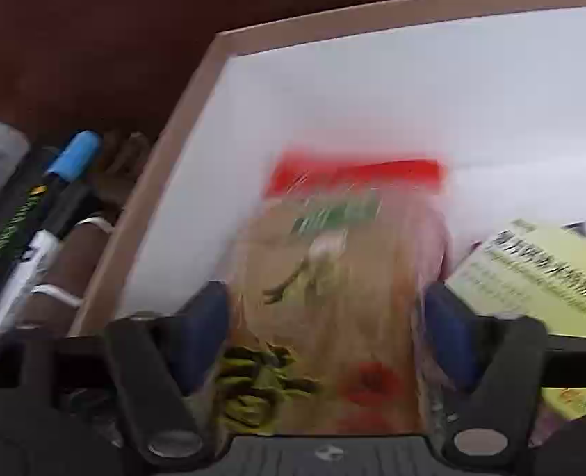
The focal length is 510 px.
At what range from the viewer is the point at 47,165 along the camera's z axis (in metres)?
0.294

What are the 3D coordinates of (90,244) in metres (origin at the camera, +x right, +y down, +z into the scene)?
(-0.090, 0.005, 0.220)

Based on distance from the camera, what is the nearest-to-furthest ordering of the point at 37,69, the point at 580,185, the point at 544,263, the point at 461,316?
the point at 461,316, the point at 544,263, the point at 580,185, the point at 37,69

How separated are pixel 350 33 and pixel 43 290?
19.0 centimetres

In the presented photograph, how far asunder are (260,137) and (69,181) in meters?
0.115

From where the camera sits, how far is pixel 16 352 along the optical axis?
0.079 metres

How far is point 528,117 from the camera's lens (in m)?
0.265

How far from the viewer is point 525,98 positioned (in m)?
0.256

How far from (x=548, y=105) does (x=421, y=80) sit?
0.075 meters

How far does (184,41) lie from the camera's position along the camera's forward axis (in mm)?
271

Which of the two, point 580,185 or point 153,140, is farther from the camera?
point 153,140

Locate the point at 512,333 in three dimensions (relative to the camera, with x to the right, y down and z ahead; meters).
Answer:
(0.039, 0.018, 0.087)

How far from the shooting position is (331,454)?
0.057 m

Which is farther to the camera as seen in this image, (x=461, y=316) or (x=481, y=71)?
(x=481, y=71)

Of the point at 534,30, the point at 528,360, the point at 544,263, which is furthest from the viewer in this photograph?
the point at 534,30

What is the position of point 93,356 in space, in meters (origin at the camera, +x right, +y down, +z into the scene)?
(-0.036, 0.022, 0.087)

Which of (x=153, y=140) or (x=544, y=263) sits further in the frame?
(x=153, y=140)

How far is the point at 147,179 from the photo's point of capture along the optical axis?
197mm

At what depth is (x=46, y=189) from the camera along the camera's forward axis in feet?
0.890

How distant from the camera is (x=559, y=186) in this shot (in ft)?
0.891

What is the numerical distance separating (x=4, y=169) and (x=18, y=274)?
87 millimetres

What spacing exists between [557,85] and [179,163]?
0.199 metres

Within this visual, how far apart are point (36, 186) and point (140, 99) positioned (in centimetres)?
8.4
